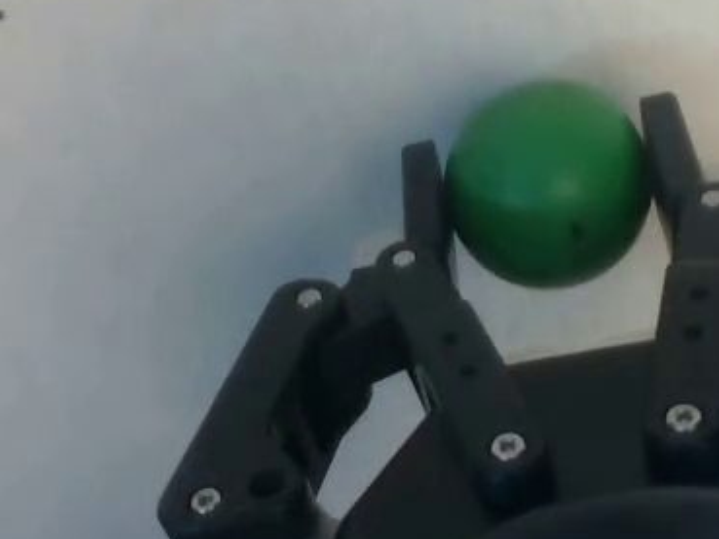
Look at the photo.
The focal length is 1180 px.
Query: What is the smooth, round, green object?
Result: A green ball
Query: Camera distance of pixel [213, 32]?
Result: 27.1 cm
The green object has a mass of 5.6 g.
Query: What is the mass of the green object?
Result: The mass of the green object is 5.6 g.
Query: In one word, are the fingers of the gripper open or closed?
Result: Open
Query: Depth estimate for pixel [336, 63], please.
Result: 27.3 cm
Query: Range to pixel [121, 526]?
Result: 37.0 cm
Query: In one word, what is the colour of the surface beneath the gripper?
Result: White
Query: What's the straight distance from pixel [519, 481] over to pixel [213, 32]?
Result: 16.6 cm
